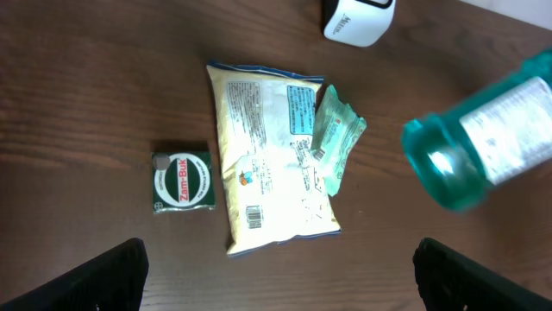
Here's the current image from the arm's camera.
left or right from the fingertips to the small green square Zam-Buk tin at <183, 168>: Left
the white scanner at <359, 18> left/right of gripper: Right
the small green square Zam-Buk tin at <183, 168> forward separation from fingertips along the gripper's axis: 187 mm
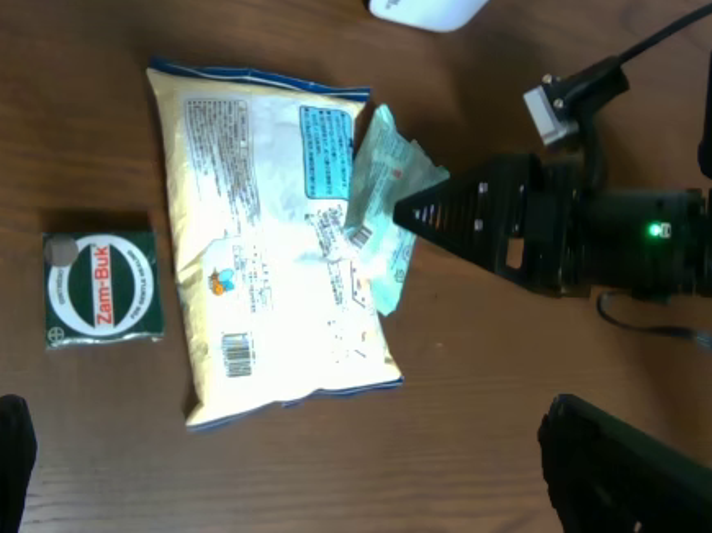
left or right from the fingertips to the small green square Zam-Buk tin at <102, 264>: Left
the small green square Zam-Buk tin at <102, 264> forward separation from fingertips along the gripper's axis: 187 mm
